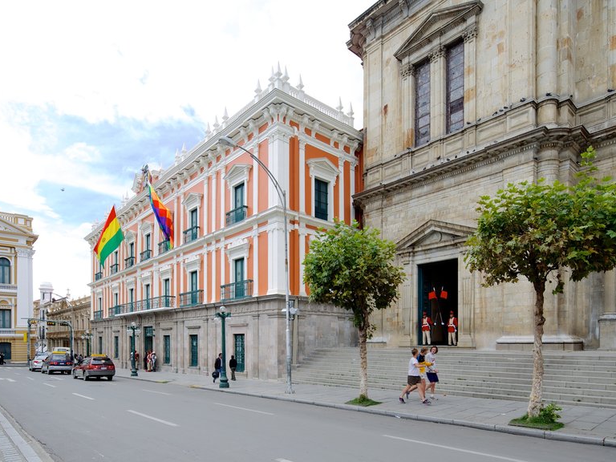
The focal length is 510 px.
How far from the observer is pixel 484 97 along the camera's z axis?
2232 cm

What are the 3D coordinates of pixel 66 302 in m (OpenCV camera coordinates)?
(-36.30, 10.81, 75.62)

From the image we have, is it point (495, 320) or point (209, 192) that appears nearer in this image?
point (495, 320)

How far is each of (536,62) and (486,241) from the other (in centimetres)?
1231

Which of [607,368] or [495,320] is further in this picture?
[495,320]

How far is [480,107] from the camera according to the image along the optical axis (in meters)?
22.5

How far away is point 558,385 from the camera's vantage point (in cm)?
1496

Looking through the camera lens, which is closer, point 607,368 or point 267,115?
point 607,368

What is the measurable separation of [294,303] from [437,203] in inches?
312

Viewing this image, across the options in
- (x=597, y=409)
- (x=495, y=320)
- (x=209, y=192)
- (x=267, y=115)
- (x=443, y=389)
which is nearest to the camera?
(x=597, y=409)

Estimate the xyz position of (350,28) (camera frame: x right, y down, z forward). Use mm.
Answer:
(2357, -11404, 29019)

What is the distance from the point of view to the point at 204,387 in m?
22.0

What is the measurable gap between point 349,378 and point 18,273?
153ft

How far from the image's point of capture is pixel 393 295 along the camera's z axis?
16.2 metres

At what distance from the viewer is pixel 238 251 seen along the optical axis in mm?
26577

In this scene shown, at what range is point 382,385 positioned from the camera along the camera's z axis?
18.4 meters

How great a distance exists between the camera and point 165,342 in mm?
33190

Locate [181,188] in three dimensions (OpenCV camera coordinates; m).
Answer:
(-8.16, -2.77, 32.78)

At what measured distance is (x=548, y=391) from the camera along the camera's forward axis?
1482 centimetres

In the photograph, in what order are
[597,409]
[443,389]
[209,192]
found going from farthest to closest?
[209,192] > [443,389] > [597,409]

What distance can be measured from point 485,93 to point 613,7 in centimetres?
537

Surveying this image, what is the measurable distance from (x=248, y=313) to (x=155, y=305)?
40.3ft

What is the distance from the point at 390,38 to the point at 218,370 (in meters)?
19.0
